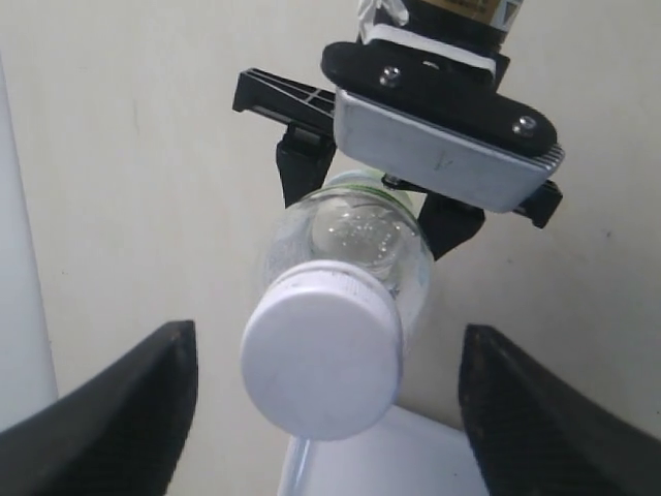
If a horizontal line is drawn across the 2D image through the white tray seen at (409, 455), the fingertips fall above it.
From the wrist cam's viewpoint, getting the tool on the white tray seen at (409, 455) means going down.
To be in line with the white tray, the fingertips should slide 5 cm to the right.
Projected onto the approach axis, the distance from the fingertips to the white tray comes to 16 cm.
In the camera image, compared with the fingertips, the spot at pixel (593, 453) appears lower.
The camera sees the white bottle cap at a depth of 12 cm.
